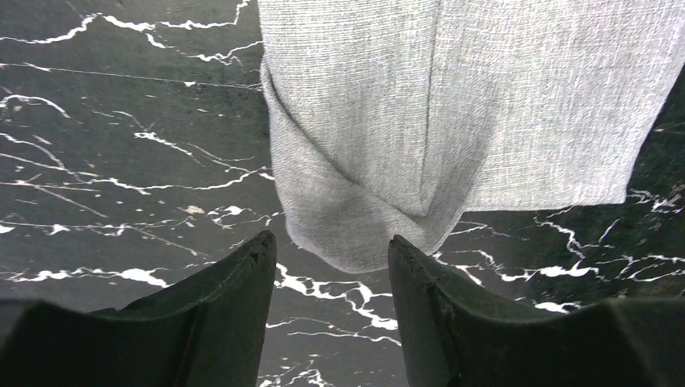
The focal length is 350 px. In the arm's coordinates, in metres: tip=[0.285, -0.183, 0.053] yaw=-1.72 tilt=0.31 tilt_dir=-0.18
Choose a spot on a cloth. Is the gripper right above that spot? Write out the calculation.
Cloth: at (457, 106)
Going straight down, the gripper lands at: (330, 223)
Error right in the image ≈ 0.054 m
Error up in the image ≈ 0.049 m
Image right, in the arm's axes = (cos(yaw), sin(yaw)) = (cos(-1.72), sin(-1.72)) = (-0.149, -0.989)
Image up, in the arm's axes = (-sin(yaw), cos(yaw)) = (0.989, -0.149)
Move = error right × image right + error up × image up = 0.054 × (-0.149, -0.989) + 0.049 × (0.989, -0.149) = (0.040, -0.061) m
Goal = tip + move = (0.285, -0.183) + (0.040, -0.061) = (0.325, -0.244) m
Length of the move = √(0.040² + (-0.061)²) = 0.073 m
Lined up (within 0.02 m)? 0.073 ≥ 0.02, so no
